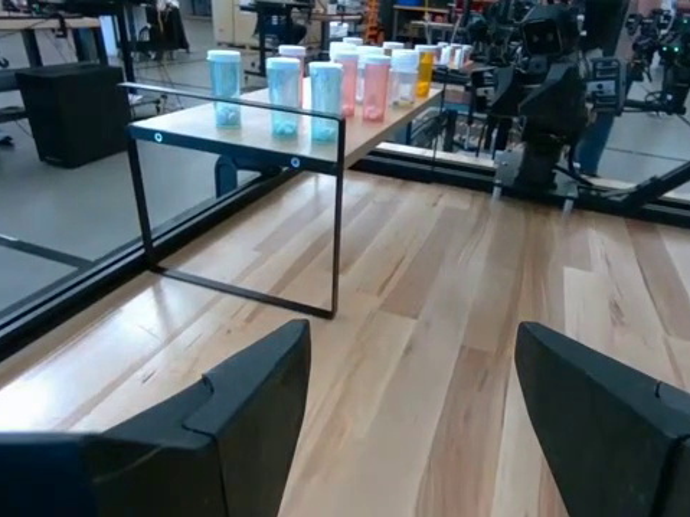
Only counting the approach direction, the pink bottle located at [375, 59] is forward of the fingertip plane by 15 in.
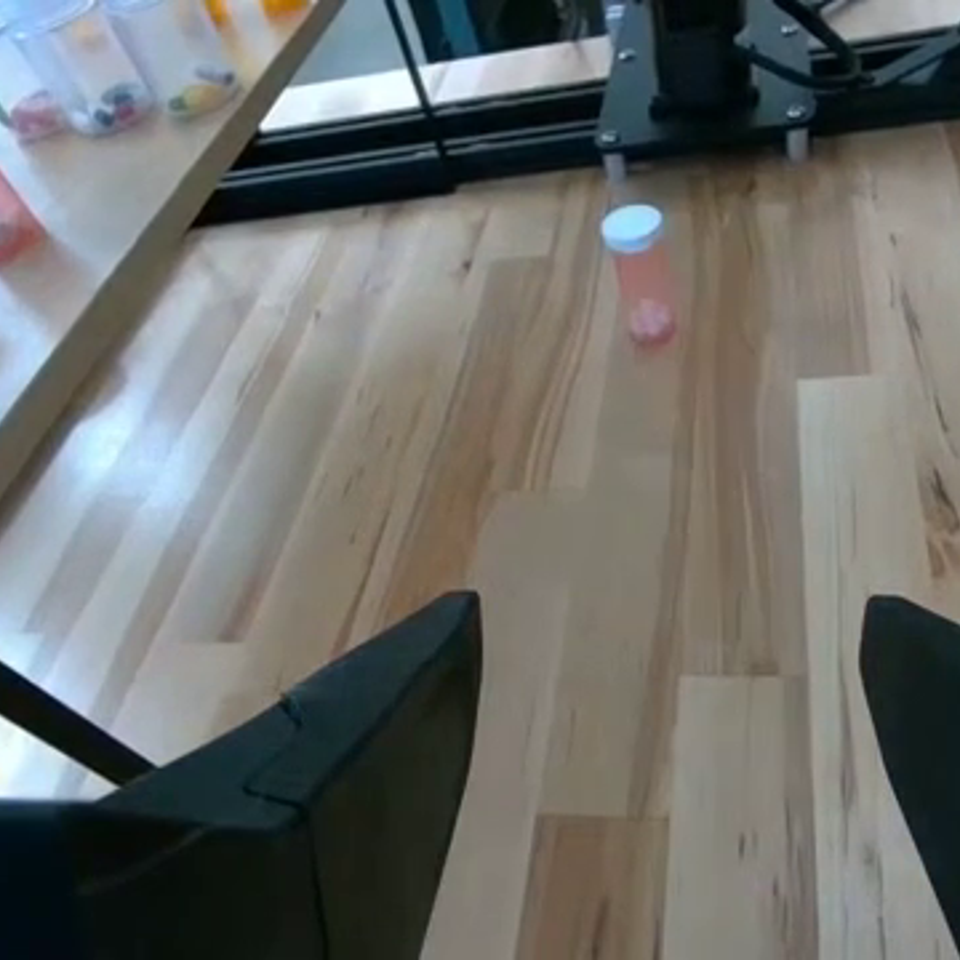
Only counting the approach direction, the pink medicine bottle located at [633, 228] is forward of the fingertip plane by 11 in.
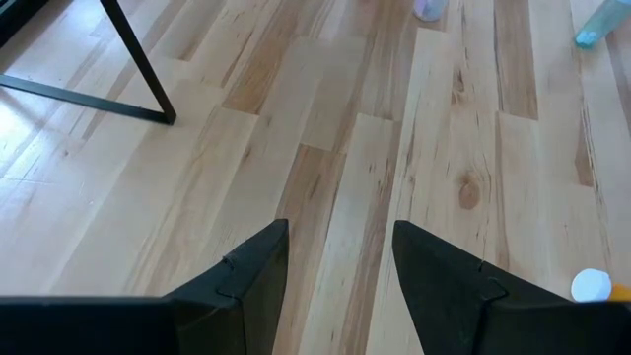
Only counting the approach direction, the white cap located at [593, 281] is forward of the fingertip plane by 4 in.
